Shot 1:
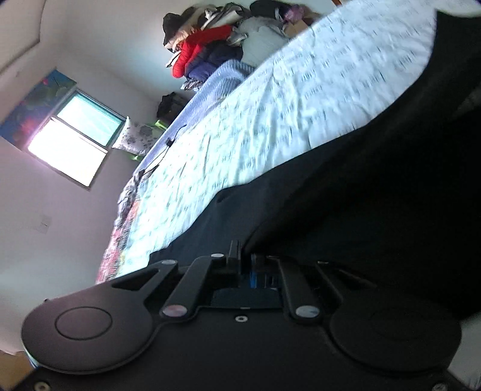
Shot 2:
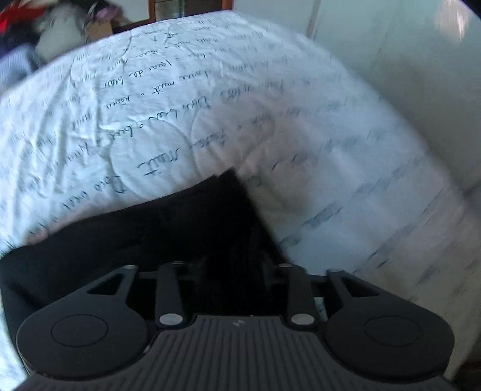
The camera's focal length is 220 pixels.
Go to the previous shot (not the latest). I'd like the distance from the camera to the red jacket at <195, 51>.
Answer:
Around 1.61 m.
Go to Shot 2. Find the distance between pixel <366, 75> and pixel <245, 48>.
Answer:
Around 0.47 m.
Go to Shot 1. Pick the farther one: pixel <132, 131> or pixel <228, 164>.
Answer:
Pixel <132, 131>.
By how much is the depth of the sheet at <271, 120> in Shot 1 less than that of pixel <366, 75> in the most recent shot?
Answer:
0.15 m.
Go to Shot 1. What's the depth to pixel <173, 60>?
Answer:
Around 2.00 m.
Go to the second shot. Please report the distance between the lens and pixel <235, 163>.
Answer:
Around 0.22 m.
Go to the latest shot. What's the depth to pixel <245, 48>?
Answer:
Around 0.34 m.
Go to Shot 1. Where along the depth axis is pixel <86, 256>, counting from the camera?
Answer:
Around 1.85 m.
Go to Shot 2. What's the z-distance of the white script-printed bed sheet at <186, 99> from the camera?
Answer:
Around 0.26 m.
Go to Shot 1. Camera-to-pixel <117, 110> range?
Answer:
Around 2.56 m.
